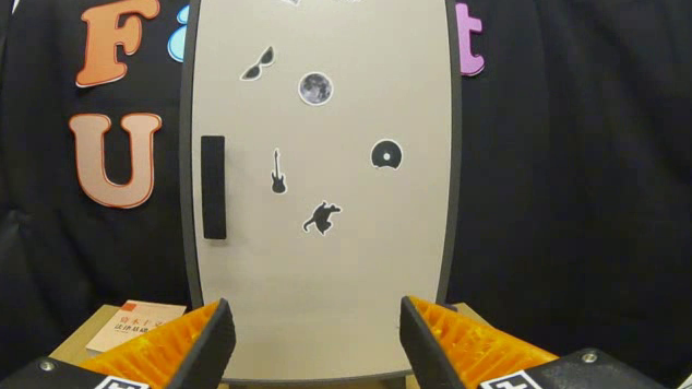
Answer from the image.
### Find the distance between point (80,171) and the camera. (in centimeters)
82.2 cm

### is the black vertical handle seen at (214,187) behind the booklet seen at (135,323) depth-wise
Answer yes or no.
no

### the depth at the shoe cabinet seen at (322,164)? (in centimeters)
41.2 cm

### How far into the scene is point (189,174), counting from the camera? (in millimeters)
395 mm

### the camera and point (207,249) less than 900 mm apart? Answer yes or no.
yes

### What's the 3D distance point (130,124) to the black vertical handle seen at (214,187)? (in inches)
25.5 in

